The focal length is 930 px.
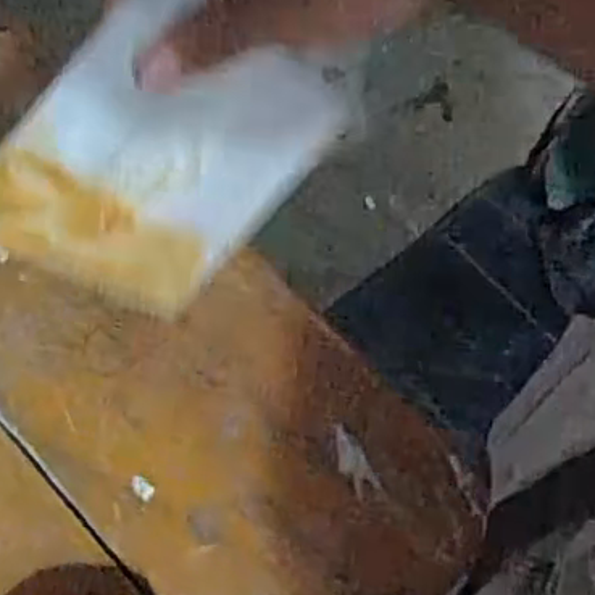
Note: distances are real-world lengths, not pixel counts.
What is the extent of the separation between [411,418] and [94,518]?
0.171 metres

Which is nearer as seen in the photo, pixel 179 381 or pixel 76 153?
pixel 76 153

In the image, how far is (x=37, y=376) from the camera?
0.475 meters

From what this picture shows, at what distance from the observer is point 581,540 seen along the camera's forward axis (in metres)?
0.398

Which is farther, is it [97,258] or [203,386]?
[203,386]

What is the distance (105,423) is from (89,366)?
0.101 feet

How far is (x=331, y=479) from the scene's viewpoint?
0.482m

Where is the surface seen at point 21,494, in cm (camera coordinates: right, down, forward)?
(-13.4, 9.5, 45.3)

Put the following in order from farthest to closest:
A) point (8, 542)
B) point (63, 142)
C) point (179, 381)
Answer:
point (179, 381)
point (8, 542)
point (63, 142)

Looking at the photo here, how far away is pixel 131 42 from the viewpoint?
326 mm

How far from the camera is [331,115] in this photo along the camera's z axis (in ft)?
1.332

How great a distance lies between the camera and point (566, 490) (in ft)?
1.393

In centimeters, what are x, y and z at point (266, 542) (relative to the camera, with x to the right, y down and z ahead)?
(-1.6, 11.7, 46.2)

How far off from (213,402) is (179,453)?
3.2 cm

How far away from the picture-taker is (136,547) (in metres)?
0.451

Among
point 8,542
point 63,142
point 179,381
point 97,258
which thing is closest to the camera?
point 63,142

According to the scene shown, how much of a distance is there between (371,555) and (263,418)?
0.083m

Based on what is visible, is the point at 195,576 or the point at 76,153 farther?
the point at 195,576

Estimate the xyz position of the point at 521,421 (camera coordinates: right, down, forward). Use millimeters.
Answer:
(112, 61, 493)

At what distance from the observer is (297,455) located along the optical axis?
0.484m

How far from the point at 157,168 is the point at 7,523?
19.1 centimetres

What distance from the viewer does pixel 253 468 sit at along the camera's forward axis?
47.5 centimetres

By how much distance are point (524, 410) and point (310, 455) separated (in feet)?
0.373
